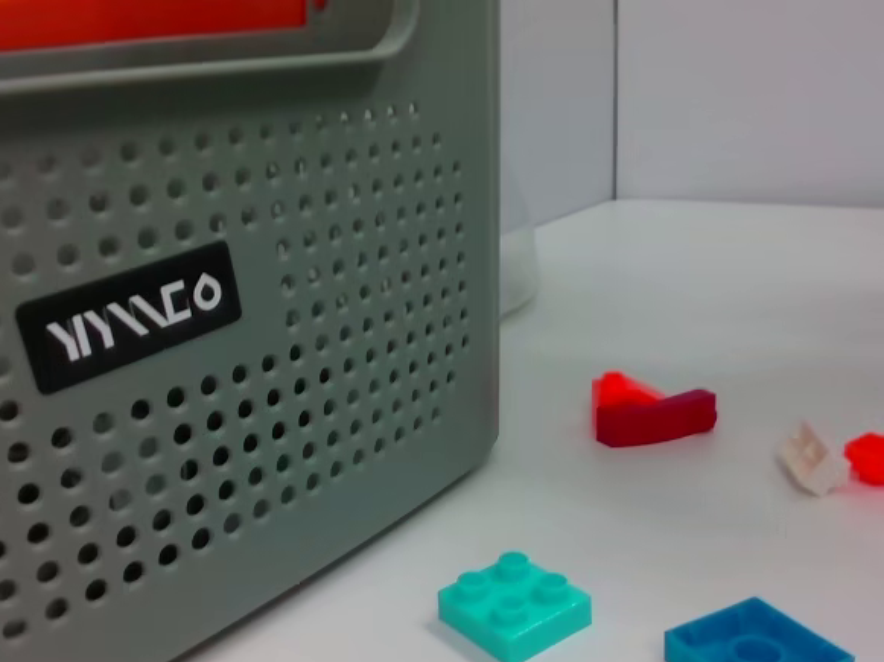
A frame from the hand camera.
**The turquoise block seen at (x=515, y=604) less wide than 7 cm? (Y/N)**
Y

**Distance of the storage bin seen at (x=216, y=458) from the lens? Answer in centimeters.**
25.2

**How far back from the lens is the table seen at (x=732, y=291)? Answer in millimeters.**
573

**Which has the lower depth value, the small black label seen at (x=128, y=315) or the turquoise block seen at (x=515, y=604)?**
small black label

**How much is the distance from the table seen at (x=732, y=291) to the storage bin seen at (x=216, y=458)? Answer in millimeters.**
419

